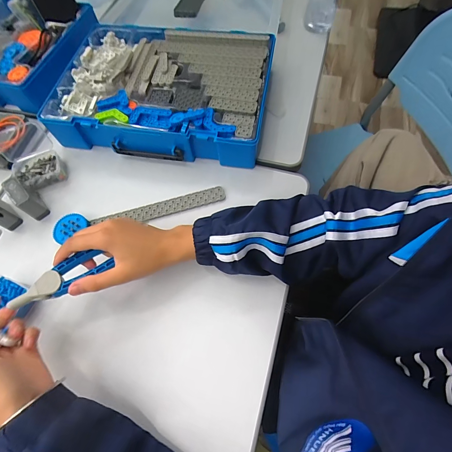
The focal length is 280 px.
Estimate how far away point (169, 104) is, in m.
0.472
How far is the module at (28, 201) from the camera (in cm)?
43.3
